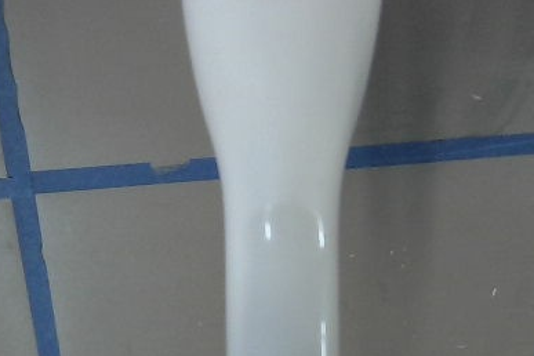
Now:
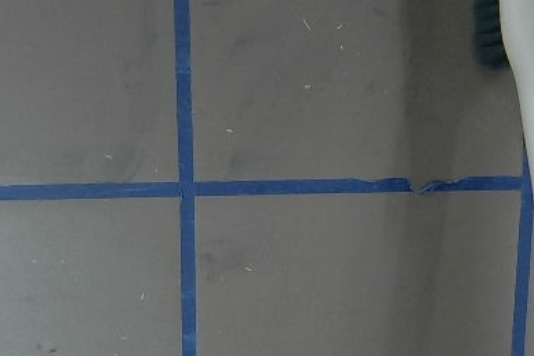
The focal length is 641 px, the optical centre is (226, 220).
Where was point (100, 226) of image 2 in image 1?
[449, 201]
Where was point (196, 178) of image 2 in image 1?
out of view
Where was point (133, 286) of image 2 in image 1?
[483, 279]
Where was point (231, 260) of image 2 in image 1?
out of view
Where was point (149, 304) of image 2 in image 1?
[502, 301]
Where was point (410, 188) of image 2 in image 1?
out of view
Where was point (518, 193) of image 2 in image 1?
out of view
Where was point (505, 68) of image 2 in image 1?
out of view
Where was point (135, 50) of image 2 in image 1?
out of view
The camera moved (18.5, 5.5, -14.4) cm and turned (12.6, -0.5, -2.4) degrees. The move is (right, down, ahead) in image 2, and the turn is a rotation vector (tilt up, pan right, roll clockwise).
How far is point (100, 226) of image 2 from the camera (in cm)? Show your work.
Match in image 1: (449, 201)
Lens distortion: small
Without the rotation = (449, 201) rotated by (-12.6, 0.5, 2.4) degrees = (457, 353)
Disparity in x = 457 - 100 = 357 px
Pixels from centre = 457 - 226 = 231 px
Depth = (focal length * move right - pixels from centre * move ahead) / disparity = (641 * 18.5 - 231 * (-14.4)) / 357 = (11858.5 - (-3326.4)) / 357 = 15184.9 / 357 = 42.5 cm
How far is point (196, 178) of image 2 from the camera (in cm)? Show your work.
Match in image 1: out of view, so can't triangulate
Estimated depth ~ 42.6 cm
